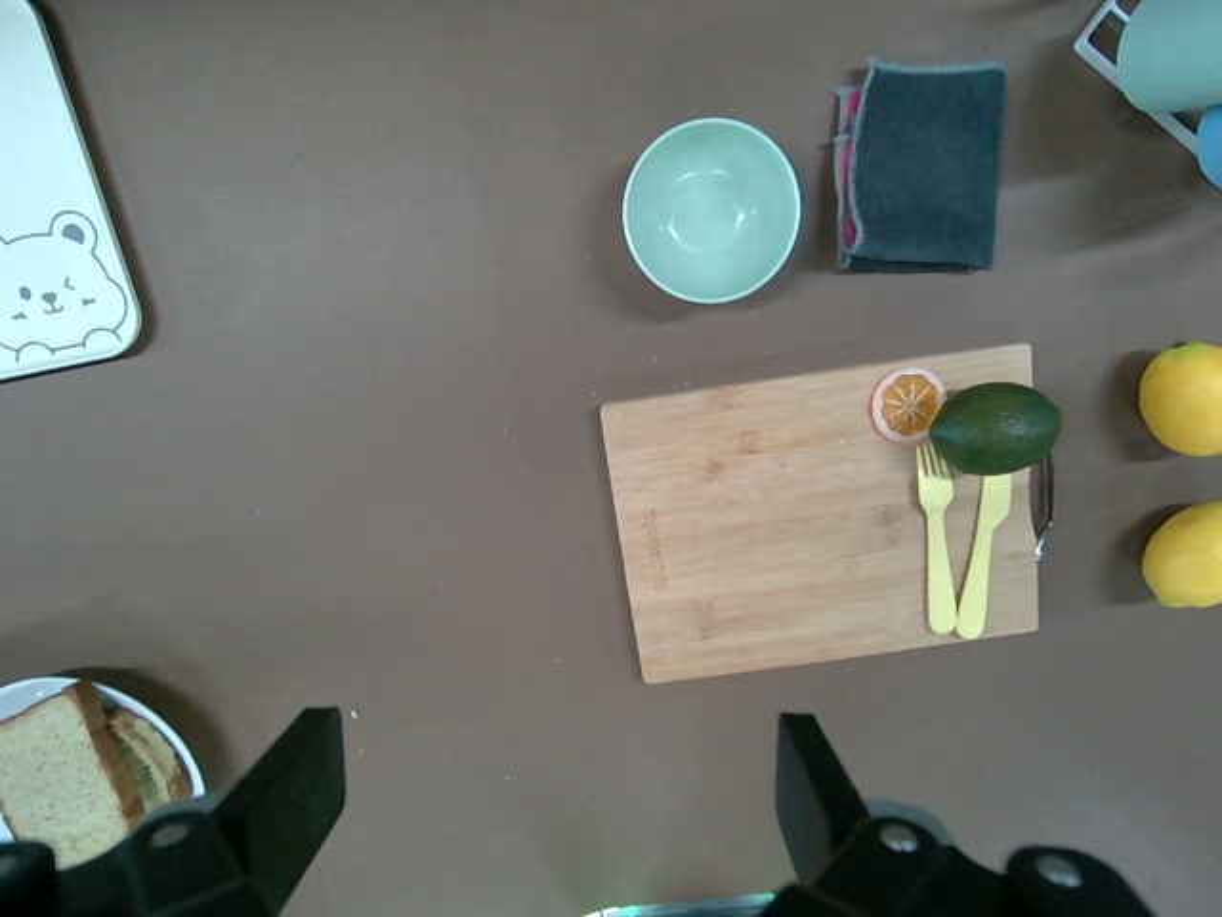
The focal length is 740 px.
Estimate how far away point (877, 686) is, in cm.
62.5
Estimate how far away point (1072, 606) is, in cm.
60.4
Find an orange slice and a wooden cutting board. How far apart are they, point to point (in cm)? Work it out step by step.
Orange slice: at (905, 402), depth ≈ 55.7 cm
Wooden cutting board: at (770, 516), depth ≈ 58.4 cm
Difference in the image plane ≈ 13.2 cm
Depth difference = 58.4 − 55.7 = 2.7 cm
Straight-line distance = √(difference in the image plane² + depth difference²) = √(13.2² + 2.7²) = 13.5 cm
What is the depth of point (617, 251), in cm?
55.7
